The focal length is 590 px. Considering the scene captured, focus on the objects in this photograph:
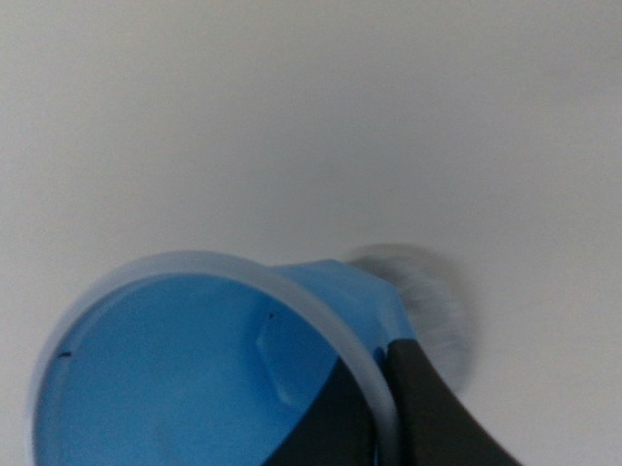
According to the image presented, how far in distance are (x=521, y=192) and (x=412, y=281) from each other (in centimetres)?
7.1

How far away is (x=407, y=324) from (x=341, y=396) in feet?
0.687

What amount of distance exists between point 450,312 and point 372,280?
4.3cm

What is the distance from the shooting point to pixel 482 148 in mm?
301

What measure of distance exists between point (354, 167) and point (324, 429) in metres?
0.244

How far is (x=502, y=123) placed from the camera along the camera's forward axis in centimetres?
30.1

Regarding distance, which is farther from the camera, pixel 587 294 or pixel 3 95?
pixel 3 95

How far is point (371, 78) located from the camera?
32.0 centimetres

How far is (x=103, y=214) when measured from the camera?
35.6 cm

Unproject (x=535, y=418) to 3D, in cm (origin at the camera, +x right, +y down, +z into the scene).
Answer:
(10.7, 8.9, 27.5)

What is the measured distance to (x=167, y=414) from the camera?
170mm

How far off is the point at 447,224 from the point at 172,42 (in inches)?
7.68

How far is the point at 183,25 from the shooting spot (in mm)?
354

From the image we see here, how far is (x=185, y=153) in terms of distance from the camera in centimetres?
34.4

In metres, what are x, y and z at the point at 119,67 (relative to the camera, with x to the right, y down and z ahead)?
(-0.115, -0.100, 0.363)

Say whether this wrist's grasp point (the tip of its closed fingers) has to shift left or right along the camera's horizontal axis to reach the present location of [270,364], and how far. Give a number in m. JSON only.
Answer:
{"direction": "left", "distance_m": 0.027}

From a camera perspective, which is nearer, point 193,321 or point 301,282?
point 193,321

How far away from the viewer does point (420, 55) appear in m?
0.318

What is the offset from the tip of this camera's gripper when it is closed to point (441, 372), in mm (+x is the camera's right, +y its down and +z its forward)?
(51, 38, 171)

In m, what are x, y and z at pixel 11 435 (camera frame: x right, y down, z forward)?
(-0.176, 0.119, 0.358)

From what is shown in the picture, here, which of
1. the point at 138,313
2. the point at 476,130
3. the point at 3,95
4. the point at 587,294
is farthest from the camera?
the point at 3,95

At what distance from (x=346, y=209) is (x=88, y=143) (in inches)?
6.49

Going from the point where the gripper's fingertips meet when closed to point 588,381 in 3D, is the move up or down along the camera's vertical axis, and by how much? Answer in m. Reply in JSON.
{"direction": "down", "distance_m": 0.038}

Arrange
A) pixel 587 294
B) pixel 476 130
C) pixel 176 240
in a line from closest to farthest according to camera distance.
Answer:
pixel 587 294
pixel 476 130
pixel 176 240

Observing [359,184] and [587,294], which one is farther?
[359,184]

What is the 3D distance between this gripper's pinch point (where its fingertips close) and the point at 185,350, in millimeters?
79

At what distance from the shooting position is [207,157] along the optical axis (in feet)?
1.116
